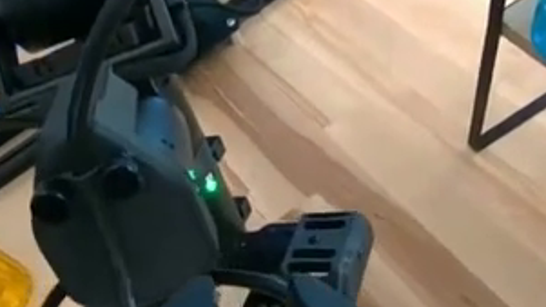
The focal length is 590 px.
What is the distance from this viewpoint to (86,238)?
7.82 inches

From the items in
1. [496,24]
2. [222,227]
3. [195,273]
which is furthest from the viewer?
[496,24]

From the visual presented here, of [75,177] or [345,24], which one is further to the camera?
[345,24]

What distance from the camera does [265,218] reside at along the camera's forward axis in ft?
1.698

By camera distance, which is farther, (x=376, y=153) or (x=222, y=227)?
(x=376, y=153)

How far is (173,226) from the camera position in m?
0.203

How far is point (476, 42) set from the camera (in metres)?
0.585

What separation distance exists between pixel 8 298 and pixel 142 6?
36.2cm

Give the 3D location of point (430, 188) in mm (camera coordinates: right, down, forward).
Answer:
(128, 30, 507)

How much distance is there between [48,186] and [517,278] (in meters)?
0.376

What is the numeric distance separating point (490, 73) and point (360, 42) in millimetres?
192

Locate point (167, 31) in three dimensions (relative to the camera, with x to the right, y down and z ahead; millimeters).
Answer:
(-42, -48, 233)

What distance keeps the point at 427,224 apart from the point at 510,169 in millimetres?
82

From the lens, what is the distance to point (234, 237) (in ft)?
1.016

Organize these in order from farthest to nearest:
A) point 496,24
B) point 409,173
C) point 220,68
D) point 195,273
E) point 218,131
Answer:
point 220,68, point 218,131, point 409,173, point 496,24, point 195,273

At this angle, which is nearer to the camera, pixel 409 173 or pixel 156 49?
pixel 156 49

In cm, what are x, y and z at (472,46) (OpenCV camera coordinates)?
(18.1, -9.8, 58.3)

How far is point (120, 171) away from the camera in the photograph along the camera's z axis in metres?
0.189

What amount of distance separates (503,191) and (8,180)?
47.2cm

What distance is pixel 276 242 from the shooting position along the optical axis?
30.7 centimetres

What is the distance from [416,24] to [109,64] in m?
0.443

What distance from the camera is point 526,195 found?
490mm

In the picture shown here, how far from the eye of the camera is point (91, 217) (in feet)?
0.638
